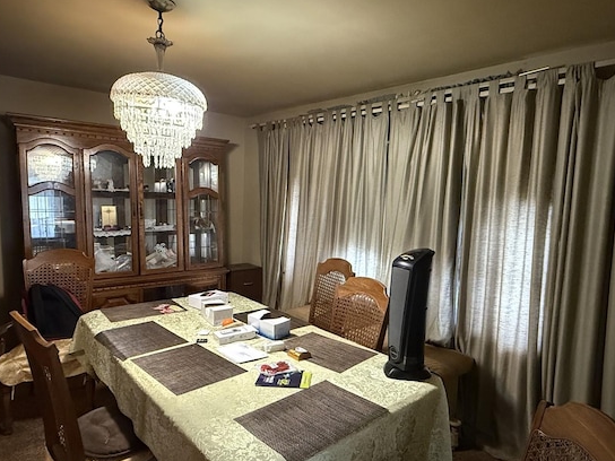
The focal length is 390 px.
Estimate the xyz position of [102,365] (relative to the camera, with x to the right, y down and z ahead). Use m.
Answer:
(-0.96, 0.63, 1.88)

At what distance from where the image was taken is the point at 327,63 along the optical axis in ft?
8.03

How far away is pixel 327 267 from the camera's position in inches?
105

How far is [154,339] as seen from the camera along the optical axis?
192 centimetres

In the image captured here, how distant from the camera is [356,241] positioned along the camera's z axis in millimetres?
3126

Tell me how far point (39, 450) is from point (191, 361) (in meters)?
1.31

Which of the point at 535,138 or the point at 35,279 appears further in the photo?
the point at 35,279

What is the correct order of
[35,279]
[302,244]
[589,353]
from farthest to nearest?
[302,244] → [35,279] → [589,353]

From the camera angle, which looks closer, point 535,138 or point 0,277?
point 535,138

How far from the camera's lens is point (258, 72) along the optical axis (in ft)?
8.84

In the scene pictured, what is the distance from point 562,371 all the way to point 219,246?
9.76 ft

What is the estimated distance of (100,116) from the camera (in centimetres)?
352

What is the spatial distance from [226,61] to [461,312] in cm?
215

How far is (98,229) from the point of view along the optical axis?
331 centimetres

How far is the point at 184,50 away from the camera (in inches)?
90.6

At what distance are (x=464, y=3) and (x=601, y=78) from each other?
37.4 inches

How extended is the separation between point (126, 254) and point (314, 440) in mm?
2825

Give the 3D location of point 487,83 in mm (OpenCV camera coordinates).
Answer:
(1065, -870, 2287)

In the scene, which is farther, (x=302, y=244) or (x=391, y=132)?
(x=302, y=244)

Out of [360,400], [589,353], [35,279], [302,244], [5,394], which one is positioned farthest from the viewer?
[302,244]

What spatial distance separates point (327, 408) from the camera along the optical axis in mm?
1313

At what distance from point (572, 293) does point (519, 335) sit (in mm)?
386

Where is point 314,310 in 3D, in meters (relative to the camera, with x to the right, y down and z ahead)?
(0.05, 0.54, 2.67)
